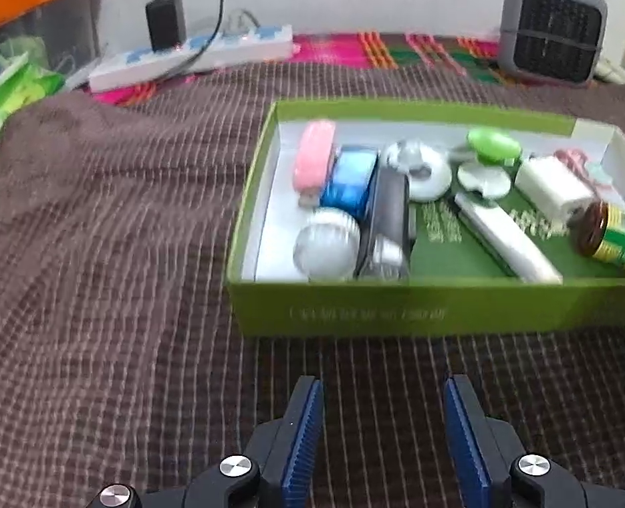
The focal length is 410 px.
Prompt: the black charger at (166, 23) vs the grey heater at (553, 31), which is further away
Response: The black charger

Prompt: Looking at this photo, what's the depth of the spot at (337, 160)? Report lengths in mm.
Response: About 225 mm

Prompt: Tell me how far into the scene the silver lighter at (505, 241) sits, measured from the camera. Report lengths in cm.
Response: About 18.3 cm

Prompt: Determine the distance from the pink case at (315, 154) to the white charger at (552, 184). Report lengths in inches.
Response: About 5.2 in

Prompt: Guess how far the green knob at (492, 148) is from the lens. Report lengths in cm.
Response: About 20.6 cm

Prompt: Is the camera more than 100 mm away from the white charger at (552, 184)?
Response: Yes

